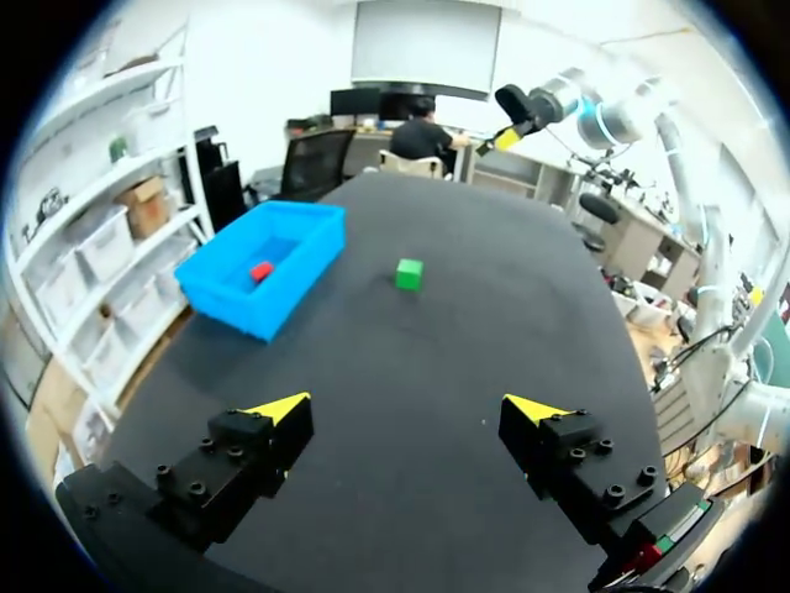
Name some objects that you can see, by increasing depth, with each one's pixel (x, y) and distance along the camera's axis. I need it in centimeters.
- red block: [262, 271], 31.2 cm
- green cube: [409, 272], 34.3 cm
- blue plastic bin: [301, 241], 42.8 cm
- black office chair: [312, 168], 116.1 cm
- black office chair: [600, 208], 127.7 cm
- white plastic bin: [623, 304], 137.6 cm
- beige chair: [430, 167], 162.4 cm
- black computer monitor: [394, 106], 230.2 cm
- black computer monitor: [348, 101], 233.4 cm

